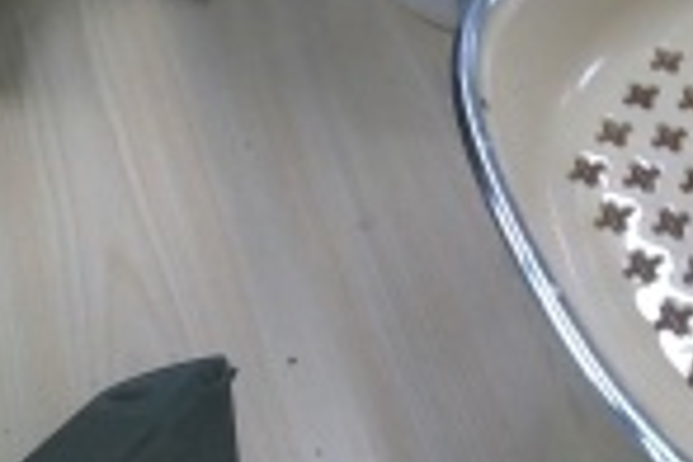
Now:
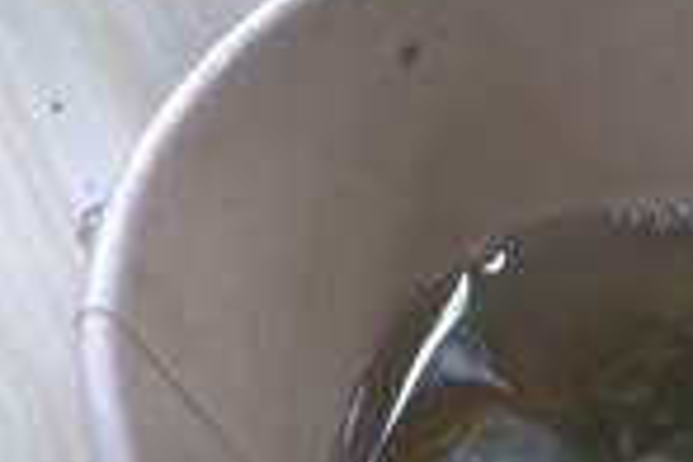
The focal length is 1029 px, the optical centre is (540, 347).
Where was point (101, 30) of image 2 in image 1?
[330, 282]
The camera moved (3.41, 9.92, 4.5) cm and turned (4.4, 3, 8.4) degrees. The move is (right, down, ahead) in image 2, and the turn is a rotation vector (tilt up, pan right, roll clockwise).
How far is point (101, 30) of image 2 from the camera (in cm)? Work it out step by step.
Match in image 1: (330, 282)
Lens distortion: small
With the camera's turn undone = (330, 282) rotated by (-4.4, -3, -8.4) degrees = (272, 396)
Disparity in y = 396 - 30 = 366 px
Pixels from centre = 396 - 347 = 49 px
Depth = (focal length * move down - pixels from centre * move ahead) / disparity = (1029 * 9.92 - 49 * 4.5) / 366 = (10207.68 - 220.5) / 366 = 9987.18 / 366 = 27.3 cm
